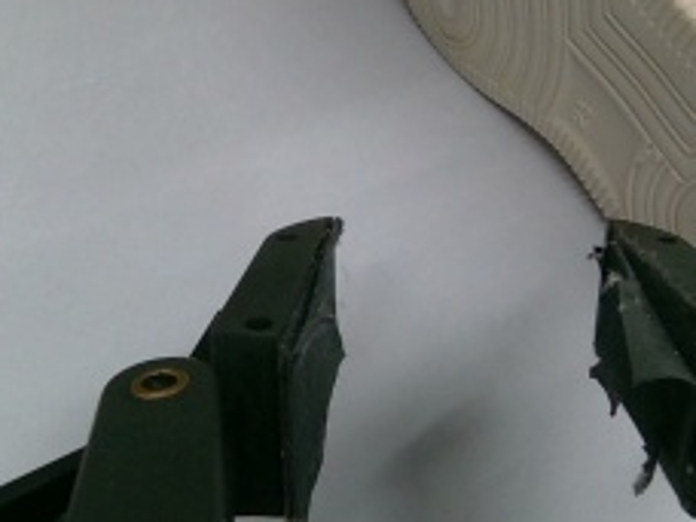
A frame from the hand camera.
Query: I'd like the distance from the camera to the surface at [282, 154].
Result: 170 mm
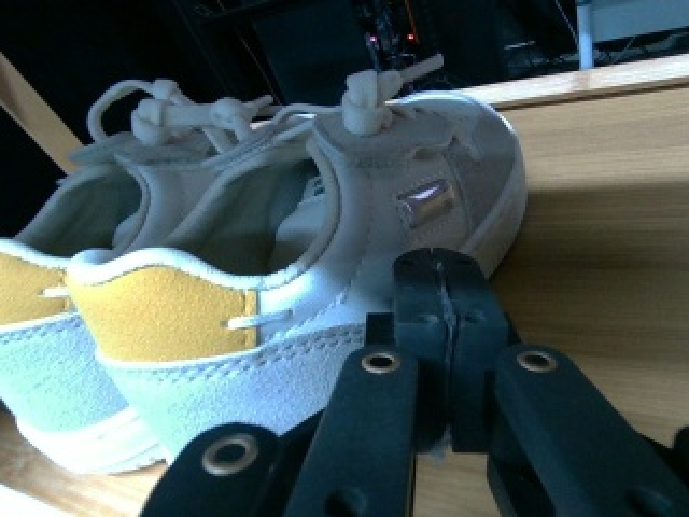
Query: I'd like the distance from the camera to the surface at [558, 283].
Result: 133 mm
